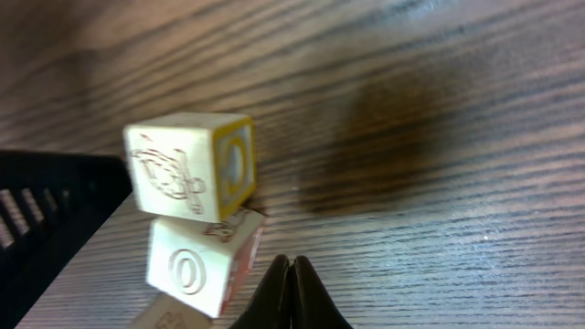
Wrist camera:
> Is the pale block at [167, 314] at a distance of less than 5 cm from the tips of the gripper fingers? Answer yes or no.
no
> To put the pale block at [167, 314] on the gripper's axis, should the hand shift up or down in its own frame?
down
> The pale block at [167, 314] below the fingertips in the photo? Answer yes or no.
yes
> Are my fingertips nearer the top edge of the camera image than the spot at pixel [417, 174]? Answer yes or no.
no
